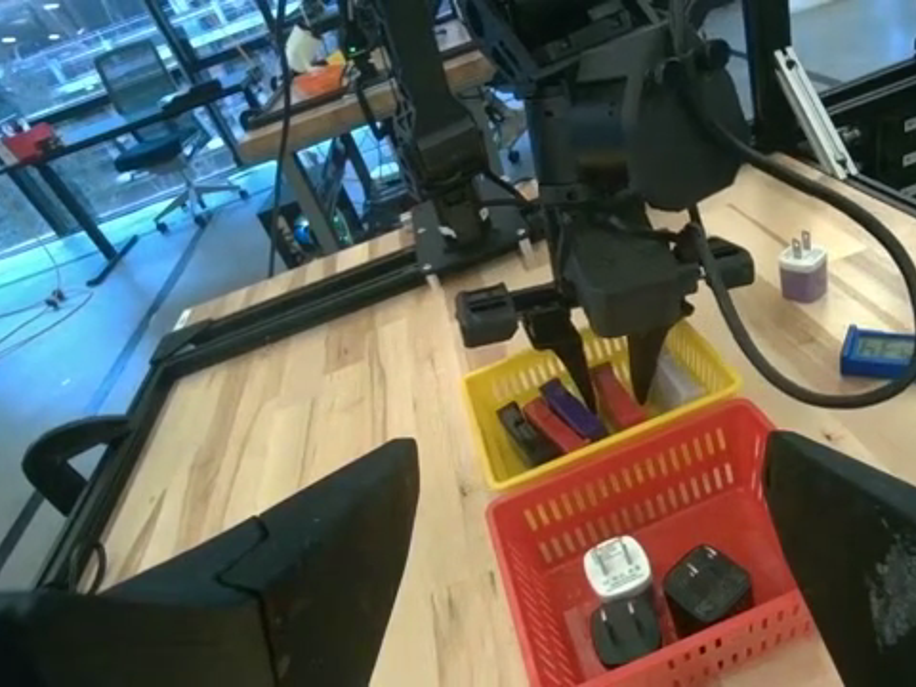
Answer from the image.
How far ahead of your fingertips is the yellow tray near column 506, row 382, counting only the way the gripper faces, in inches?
approximately 11.7 inches
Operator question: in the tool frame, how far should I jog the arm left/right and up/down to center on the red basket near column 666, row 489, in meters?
0.058 meters to the right; 0.134 meters down
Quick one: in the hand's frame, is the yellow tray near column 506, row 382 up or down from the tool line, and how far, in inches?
4.4 inches down
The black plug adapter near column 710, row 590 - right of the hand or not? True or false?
true
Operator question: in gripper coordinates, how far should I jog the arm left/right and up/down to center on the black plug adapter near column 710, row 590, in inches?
2.5 inches to the right; 5.4 inches down
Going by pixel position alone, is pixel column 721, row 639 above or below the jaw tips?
below
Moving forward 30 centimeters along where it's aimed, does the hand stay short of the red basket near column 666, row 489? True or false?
false
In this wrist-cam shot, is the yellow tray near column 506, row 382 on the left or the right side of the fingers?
left
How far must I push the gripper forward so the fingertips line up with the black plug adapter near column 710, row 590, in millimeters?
approximately 121 millimeters
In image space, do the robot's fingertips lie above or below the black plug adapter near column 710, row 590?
above
